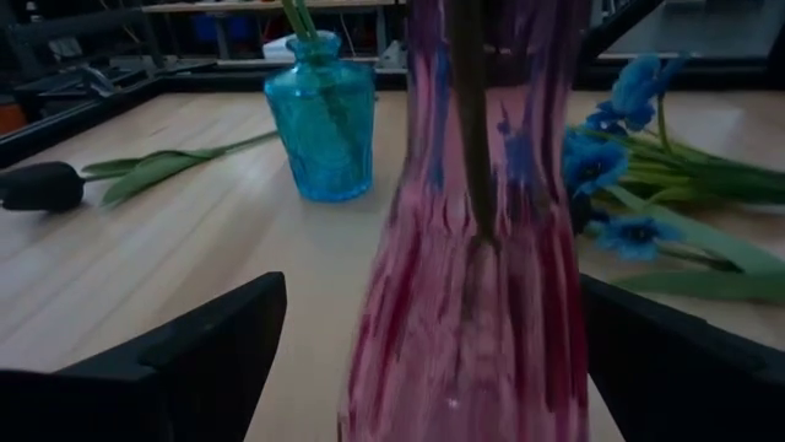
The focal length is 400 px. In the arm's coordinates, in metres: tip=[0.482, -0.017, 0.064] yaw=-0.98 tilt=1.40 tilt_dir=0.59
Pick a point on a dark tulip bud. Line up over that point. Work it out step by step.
Dark tulip bud: pixel (42, 186)
Where the gripper would land: (429, 427)
Error right in the picture: about -0.246 m
Error up in the picture: about 0.154 m
Picture right, in the arm's axes = (cos(yaw), sin(yaw)) = (cos(-0.98), sin(-0.98)) = (0.557, -0.830)
Picture up, in the arm's axes = (-sin(yaw), cos(yaw)) = (0.830, 0.557)
Move = error right * picture right + error up * picture up = -0.246 * (0.557, -0.830) + 0.154 * (0.830, 0.557) = (-0.009, 0.290) m
Target = tip + move = (0.482, -0.017) + (-0.009, 0.290) = (0.473, 0.273) m
Distance to move = sqrt((-0.009)^2 + 0.290^2) = 0.290 m
Lined up before moving (within 0.02 m)? 0.290 >= 0.02, so no
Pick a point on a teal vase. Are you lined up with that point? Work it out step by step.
Teal vase: pixel (320, 92)
Where the gripper would land: (429, 427)
Error right in the picture: about -0.053 m
Error up in the picture: about 0.153 m
Picture right, in the arm's axes = (cos(yaw), sin(yaw)) = (cos(-0.98), sin(-0.98)) = (0.557, -0.830)
Picture up, in the arm's axes = (-sin(yaw), cos(yaw)) = (0.830, 0.557)
Move = error right * picture right + error up * picture up = -0.053 * (0.557, -0.830) + 0.153 * (0.830, 0.557) = (0.097, 0.129) m
Target = tip + move = (0.482, -0.017) + (0.097, 0.129) = (0.579, 0.112) m
Distance to move = sqrt(0.097^2 + 0.129^2) = 0.161 m
Lined up (within 0.02 m)? 0.161 >= 0.02, so no
